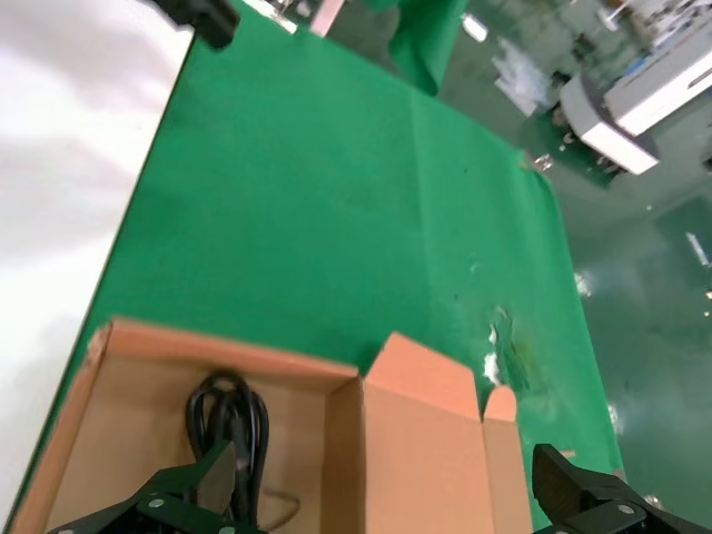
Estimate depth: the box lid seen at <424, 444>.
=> Around 36.0 cm
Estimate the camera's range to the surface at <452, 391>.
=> Around 41.3 cm
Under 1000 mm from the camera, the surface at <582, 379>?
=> Yes
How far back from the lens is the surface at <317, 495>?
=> Around 32.9 cm
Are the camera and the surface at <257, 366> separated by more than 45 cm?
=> No
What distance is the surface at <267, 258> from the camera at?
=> Around 39.6 cm
